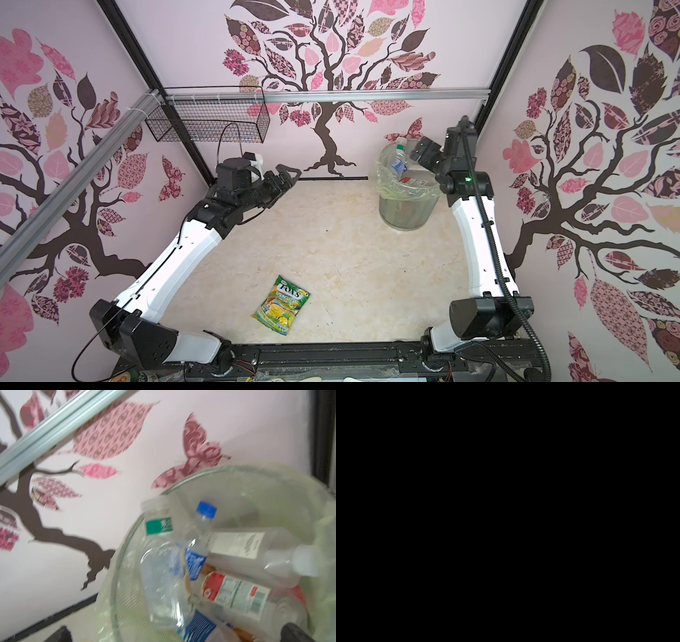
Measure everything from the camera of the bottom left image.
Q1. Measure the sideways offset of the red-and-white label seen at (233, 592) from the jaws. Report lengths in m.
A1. About 0.083 meters to the right, I think.

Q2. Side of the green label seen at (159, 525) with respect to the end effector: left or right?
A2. Hmm, left.

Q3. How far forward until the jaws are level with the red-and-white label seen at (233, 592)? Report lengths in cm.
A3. The red-and-white label seen at (233, 592) is 15.9 centimeters ahead.

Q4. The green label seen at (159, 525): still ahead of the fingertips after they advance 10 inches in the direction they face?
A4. No

